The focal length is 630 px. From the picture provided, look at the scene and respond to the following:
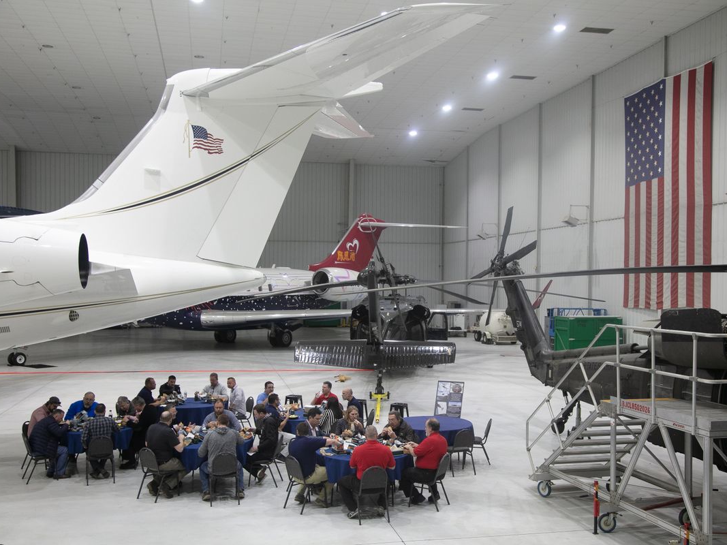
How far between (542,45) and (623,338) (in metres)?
9.53

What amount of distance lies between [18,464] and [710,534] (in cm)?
900

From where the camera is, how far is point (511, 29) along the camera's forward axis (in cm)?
1769

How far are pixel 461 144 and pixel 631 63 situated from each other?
41.8ft

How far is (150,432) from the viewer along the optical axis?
7.96 m

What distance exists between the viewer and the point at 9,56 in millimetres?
19932

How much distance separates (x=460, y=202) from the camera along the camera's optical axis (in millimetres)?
33409

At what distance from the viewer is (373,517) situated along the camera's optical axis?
24.1 feet

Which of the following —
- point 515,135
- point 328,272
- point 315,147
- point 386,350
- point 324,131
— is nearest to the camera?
point 324,131

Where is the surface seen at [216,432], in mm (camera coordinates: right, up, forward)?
(-1835, -1994, 7878)

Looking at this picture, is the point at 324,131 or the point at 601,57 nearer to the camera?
the point at 324,131

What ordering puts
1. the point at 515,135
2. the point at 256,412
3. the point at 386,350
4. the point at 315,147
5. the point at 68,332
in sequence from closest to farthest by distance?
the point at 68,332 < the point at 256,412 < the point at 386,350 < the point at 515,135 < the point at 315,147

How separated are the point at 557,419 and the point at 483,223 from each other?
20794mm

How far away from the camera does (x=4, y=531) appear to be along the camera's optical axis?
6.84 m

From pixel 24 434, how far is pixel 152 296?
4.63 m

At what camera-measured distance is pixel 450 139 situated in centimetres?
3053

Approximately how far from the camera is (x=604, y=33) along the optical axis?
17.8 metres

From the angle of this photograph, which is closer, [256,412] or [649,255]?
[256,412]

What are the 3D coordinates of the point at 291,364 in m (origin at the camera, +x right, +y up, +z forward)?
(-2.30, -2.97, 20.25)

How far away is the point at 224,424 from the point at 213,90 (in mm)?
4167

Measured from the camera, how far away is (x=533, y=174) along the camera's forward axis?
979 inches

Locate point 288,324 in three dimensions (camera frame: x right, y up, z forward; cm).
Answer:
(-298, -207, 2504)

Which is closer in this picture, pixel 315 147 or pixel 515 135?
pixel 515 135
